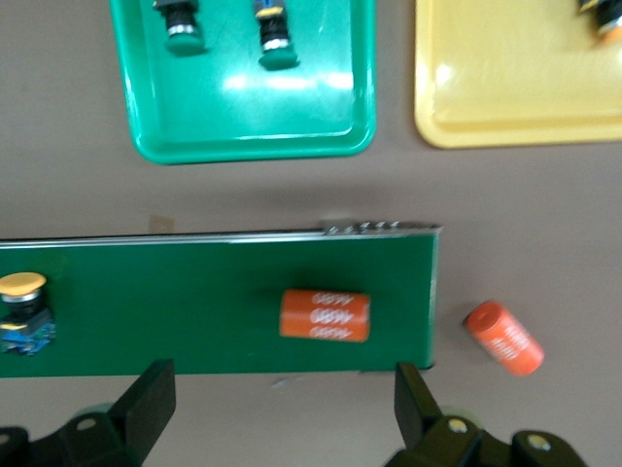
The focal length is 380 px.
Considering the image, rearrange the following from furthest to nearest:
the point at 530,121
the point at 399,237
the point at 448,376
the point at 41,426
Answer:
1. the point at 41,426
2. the point at 448,376
3. the point at 530,121
4. the point at 399,237

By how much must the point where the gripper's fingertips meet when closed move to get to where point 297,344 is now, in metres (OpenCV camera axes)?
(-0.006, 0.056, 0.234)

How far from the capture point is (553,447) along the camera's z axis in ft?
0.30

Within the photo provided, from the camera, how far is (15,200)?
43.4cm

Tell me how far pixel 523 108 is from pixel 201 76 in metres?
0.34

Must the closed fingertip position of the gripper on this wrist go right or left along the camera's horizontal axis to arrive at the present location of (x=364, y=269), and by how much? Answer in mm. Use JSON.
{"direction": "right", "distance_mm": 62}

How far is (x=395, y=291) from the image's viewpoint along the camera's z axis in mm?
384

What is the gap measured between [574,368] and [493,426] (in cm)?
13.0

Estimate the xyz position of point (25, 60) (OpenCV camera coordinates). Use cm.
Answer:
(-30.3, -18.4, 39.3)

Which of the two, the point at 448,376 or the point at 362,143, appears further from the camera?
the point at 448,376

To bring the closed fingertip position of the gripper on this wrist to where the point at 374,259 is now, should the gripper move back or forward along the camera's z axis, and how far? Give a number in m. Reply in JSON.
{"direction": "forward", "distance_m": 0.210}

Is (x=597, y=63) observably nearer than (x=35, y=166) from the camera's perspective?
Yes

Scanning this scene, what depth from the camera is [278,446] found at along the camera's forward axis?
0.52m

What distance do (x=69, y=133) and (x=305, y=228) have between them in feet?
0.93

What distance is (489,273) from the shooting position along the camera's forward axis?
44.5cm

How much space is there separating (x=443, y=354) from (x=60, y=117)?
20.79 inches

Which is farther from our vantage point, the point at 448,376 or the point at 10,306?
the point at 448,376

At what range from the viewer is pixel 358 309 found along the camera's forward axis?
0.35 metres

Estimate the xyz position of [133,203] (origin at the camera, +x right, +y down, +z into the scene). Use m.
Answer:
(-0.207, -0.036, 0.432)

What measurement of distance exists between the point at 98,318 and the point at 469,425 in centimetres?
39.9

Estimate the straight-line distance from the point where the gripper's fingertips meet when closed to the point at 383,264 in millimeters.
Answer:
228

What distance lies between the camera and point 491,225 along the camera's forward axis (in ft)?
1.41

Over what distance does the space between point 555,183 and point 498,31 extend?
173mm

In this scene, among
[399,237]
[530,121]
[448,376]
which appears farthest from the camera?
[448,376]

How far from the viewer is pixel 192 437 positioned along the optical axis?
519 mm

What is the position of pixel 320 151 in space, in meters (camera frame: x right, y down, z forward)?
(0.007, -0.087, 0.389)

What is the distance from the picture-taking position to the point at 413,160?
1.347ft
